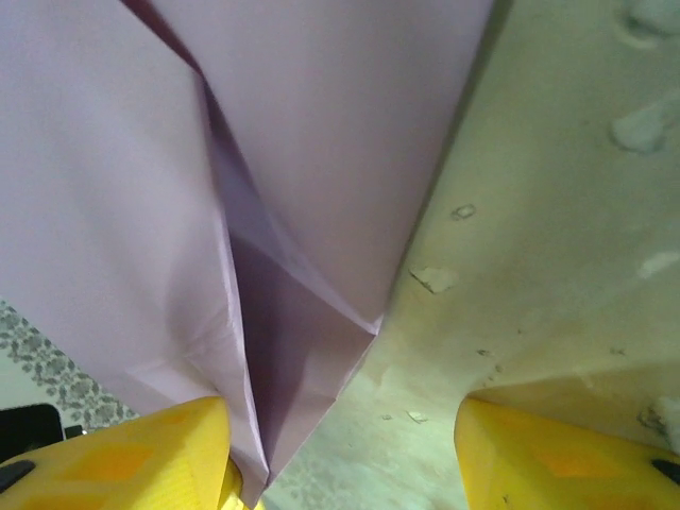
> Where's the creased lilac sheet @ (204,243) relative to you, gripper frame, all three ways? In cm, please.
It's 3.1 centimeters to the left, 3.5 centimeters up and 1.6 centimeters forward.
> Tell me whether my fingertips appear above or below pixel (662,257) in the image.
In the image, the fingertips are below pixel (662,257).
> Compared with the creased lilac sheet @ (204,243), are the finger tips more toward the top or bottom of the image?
The finger tips are nearer the bottom of the image than the creased lilac sheet @ (204,243).
